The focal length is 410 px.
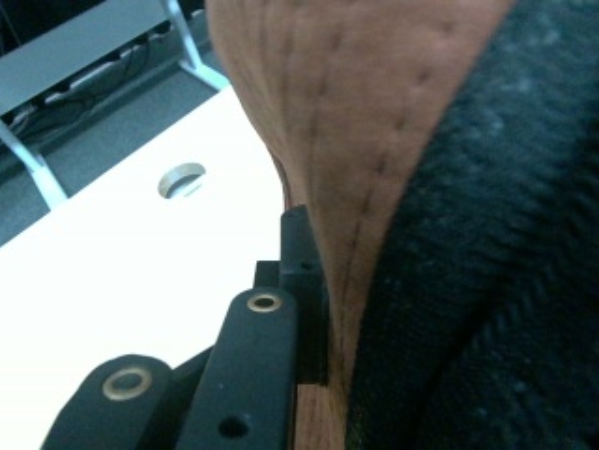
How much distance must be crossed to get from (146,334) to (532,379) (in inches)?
11.22

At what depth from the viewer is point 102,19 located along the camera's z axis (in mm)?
1444

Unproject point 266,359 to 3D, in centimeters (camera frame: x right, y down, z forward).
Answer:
(-0.6, 2.2, 6.7)

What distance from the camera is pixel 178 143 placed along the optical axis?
0.425 meters

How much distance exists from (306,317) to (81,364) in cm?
26.4

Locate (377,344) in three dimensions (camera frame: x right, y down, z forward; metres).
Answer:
(0.012, 0.019, 0.065)

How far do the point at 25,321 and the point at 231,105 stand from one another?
286 millimetres

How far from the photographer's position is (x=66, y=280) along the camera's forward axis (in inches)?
13.30

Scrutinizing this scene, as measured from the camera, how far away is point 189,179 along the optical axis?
1.284ft

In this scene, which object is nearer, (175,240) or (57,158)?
(175,240)

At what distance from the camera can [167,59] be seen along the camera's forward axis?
186.1 centimetres

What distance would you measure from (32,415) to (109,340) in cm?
6.6

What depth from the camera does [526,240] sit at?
0.051 meters

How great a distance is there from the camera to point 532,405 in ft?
0.159

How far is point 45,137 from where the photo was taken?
5.322 ft

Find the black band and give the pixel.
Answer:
[526,282]

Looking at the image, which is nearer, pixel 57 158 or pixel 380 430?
pixel 380 430

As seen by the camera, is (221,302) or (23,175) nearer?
(221,302)

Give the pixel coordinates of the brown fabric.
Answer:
[356, 113]
